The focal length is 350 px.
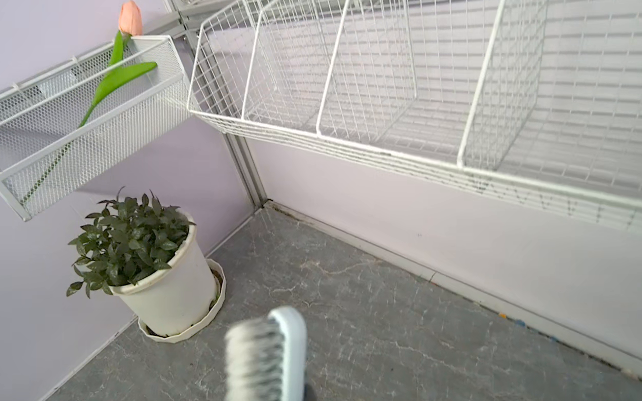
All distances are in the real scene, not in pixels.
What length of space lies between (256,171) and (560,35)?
22.42 inches

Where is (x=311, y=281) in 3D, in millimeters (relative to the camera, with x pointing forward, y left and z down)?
(577, 18, 127)

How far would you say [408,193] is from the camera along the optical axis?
1.613 ft

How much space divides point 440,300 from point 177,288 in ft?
1.247

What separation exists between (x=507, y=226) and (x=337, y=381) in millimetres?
267

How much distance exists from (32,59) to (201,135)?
289mm

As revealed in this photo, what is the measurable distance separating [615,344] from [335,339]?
306 millimetres

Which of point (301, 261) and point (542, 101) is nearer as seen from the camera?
point (542, 101)

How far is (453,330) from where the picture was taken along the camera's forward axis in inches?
18.43

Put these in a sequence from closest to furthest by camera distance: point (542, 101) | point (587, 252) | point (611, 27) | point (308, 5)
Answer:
1. point (611, 27)
2. point (542, 101)
3. point (587, 252)
4. point (308, 5)

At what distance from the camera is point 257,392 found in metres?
0.076

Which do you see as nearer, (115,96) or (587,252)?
(587,252)

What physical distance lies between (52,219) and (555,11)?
66.1 centimetres

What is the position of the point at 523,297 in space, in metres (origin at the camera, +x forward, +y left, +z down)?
(0.457, -0.245, 0.112)

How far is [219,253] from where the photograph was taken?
67.9 cm

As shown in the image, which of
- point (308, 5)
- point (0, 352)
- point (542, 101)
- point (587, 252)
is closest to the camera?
point (542, 101)

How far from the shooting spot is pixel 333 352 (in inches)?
18.67

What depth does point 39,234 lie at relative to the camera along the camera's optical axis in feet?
1.613

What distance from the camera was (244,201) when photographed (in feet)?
2.581

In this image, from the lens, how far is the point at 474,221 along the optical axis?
1.459 feet

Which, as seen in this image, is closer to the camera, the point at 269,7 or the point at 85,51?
the point at 269,7

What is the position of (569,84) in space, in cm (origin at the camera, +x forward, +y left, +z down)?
(30.6, -19.5, -8.5)

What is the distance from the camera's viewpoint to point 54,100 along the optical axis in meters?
0.456
